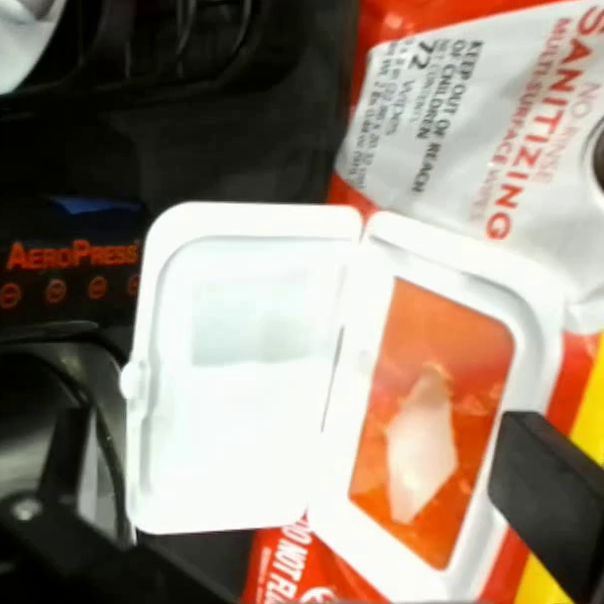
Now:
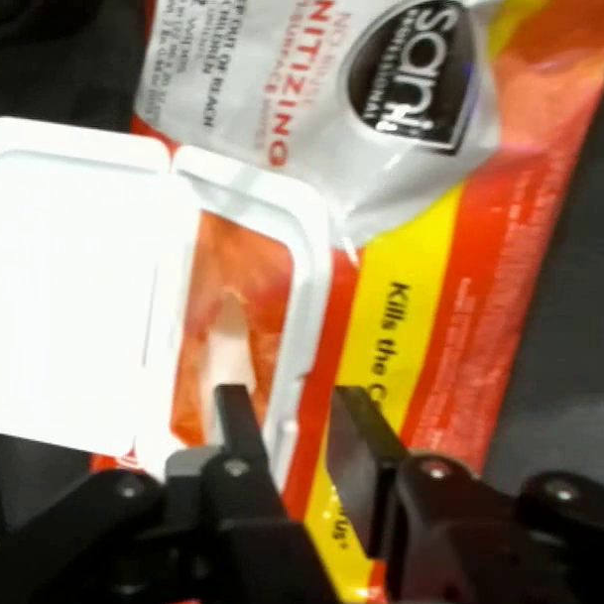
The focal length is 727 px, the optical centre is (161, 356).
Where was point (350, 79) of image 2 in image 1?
[597, 154]
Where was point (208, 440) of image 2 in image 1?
[395, 513]
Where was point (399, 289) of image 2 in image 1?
out of view
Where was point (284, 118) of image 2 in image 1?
[512, 190]
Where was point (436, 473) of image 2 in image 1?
on the gripper
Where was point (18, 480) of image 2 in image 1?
hidden
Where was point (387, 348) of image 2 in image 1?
out of view
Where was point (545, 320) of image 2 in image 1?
out of view
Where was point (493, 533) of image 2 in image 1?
on the gripper
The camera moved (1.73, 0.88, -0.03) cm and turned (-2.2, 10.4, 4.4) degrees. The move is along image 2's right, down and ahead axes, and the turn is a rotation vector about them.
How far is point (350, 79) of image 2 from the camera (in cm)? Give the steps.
Same point in image 1: (597, 154)
Lens distortion: small
Without the rotation = (597, 154) rotated by (2.2, -10.4, -4.4) degrees = (422, 116)
Shift in x = 422 − 350 = 72 px
Pixels from centre = 422 − 161 = 261 px
Depth = (focal length × move right − pixels from centre × move ahead) ÷ shift = (727 × 1.73 − 261 × (-0.03)) ÷ 72 = (1257.71 − (-7.83)) ÷ 72 = 1265.54 ÷ 72 = 17.6 cm
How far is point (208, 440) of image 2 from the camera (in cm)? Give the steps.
Same point in image 1: (395, 513)
Lens distortion: small
Without the rotation = (395, 513) rotated by (2.2, -10.4, -4.4) degrees = (265, 466)
Shift in x = 265 − 208 = 57 px
Pixels from centre = 265 − 161 = 104 px
Depth = (focal length × move right − pixels from centre × move ahead) ÷ shift = (727 × 1.73 − 104 × (-0.03)) ÷ 57 = (1257.71 − (-3.12)) ÷ 57 = 1260.83 ÷ 57 = 22.1 cm
